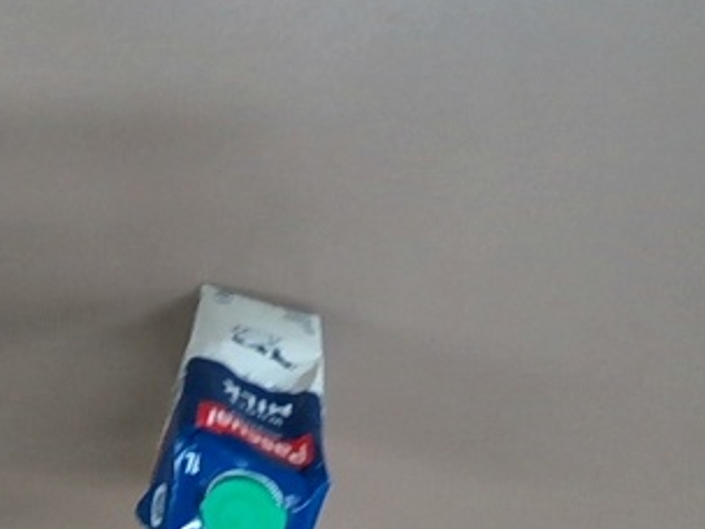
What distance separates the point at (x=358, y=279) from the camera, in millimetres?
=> 558 mm.
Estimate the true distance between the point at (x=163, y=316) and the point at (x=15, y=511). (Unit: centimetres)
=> 17.1 cm.
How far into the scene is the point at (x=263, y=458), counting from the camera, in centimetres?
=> 38.3 cm.
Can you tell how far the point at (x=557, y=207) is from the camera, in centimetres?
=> 56.2 cm.
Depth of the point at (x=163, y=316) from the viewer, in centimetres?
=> 54.9 cm.
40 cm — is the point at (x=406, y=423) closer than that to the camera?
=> No.
